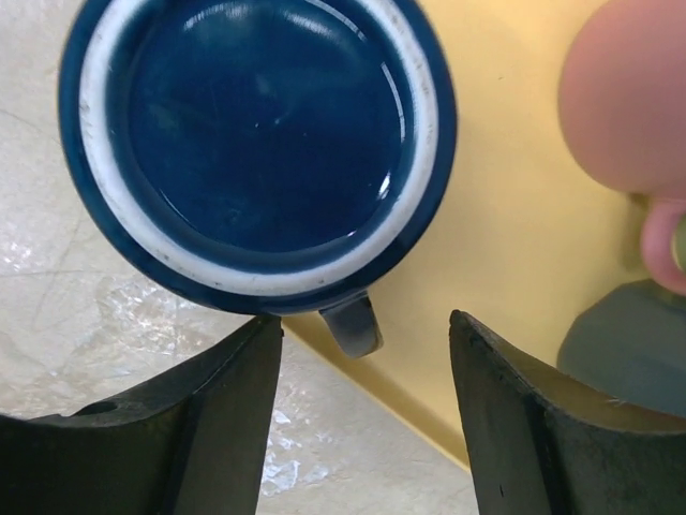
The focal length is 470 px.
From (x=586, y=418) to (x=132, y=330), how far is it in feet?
0.568

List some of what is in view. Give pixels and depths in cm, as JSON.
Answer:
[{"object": "blue mug", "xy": [261, 141], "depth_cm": 9.9}]

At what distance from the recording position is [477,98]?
180 millimetres

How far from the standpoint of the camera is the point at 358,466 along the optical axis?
21.2cm

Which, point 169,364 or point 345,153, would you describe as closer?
point 345,153

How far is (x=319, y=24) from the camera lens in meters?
0.093

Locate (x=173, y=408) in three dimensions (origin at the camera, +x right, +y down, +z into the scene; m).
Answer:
(-0.026, 0.024, 0.073)

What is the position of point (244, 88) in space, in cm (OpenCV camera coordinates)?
(-2.0, -3.4, 9.6)

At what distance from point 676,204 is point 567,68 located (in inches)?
2.65

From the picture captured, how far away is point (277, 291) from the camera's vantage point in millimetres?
101

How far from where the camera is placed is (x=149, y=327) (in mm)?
190

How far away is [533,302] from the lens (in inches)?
7.89

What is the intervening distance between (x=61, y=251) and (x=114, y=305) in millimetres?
27

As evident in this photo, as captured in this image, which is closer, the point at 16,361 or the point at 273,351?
the point at 273,351

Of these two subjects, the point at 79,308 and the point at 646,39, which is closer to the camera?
the point at 646,39

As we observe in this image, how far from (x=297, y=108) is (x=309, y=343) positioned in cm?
11.7

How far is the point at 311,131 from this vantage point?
0.099 metres

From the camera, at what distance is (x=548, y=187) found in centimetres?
19.0
